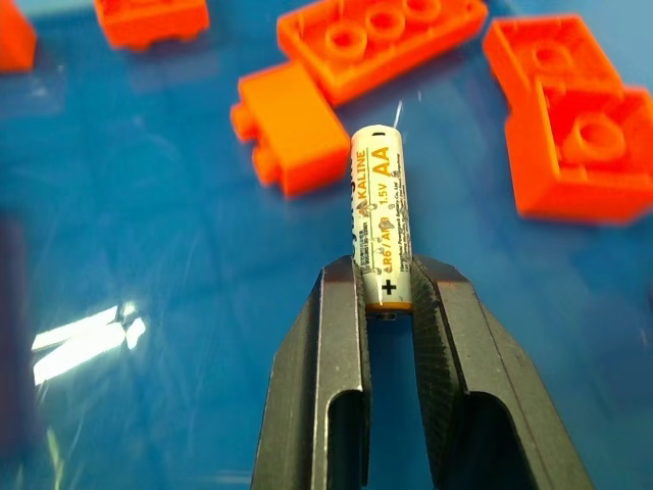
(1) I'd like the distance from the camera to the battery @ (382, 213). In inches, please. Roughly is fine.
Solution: 4 inches
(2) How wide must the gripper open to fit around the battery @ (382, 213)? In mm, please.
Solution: 14 millimeters
